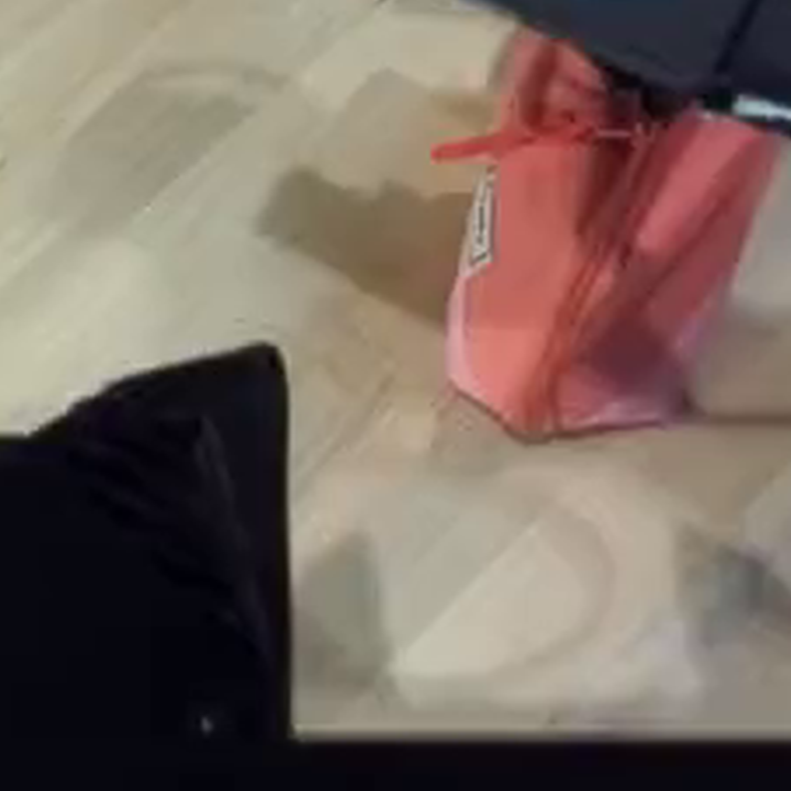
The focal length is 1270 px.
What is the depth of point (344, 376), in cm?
44.8
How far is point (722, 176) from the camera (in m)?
0.387
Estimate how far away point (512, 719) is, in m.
0.401
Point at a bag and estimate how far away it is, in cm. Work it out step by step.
Location: (614, 211)
Endpoints: (508, 427), (628, 95)
Size in pixels = √((628 - 508)² + (427 - 95)²) = 353 px
Real size ≈ 10.9 cm
Depth = focal length × real size / size in pixels = 1270 × 10.9 / 353 = 39.2 cm
